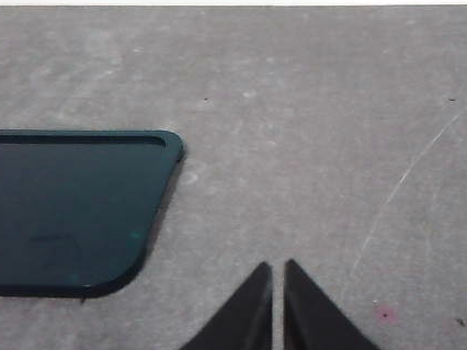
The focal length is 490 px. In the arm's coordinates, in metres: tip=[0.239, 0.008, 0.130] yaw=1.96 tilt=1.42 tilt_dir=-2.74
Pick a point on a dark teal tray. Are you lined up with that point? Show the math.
Dark teal tray: at (26, 212)
Going straight down, the gripper lands: below the picture
Offset right in the picture ≈ -0.167 m
Offset up in the picture ≈ 0.168 m
Picture right, in the arm's axes = (cos(yaw), sin(yaw)) = (cos(1.96), sin(1.96)) = (-0.379, 0.925)
Picture up, in the arm's axes = (-sin(yaw), cos(yaw)) = (-0.925, -0.379)
Move = offset right × picture right + offset up × picture up = -0.167 × (-0.379, 0.925) + 0.168 × (-0.925, -0.379) = (-0.092, -0.218) m
Goal = tip + move = (0.239, 0.008) + (-0.092, -0.218) = (0.147, -0.210) m
Length of the move = √((-0.092)² + (-0.218)²) = 0.237 m
Lined up (within 0.02 m)? 0.237 ≥ 0.02, so no
